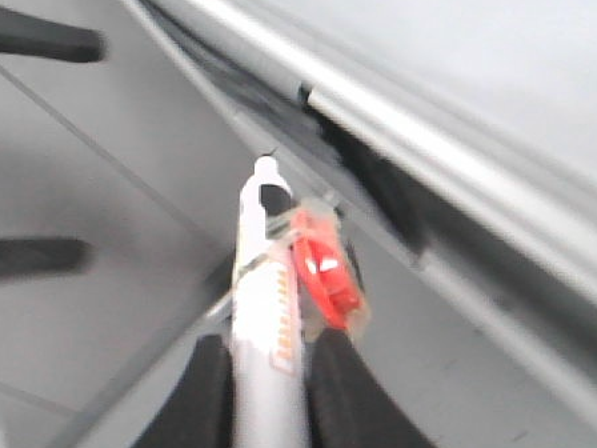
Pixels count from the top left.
Depth-wise, how much farther is the spot at (181, 283) than the spot at (252, 243), in m? Round it. Number only.
1.10
Is the spot at (437, 44) or is the spot at (215, 212) the farther one from the camera?
spot at (215, 212)
Does the spot at (407, 355) appear closer to the camera than the spot at (247, 315) in this picture? True or false?
False.
From the spot at (407, 355), how far is the spot at (75, 179), in m? Round it. Number only.
0.63
How far does the camera sit from the spot at (75, 179), in m? Round it. Number only.
1.00
How much is the distance from the spot at (252, 243) to the spot at (247, 315), in m? Round it. Number only.
0.03
What is the distance between the spot at (215, 212) and the spot at (437, 44), measured point to point, in m? Round it. Number only.
0.99
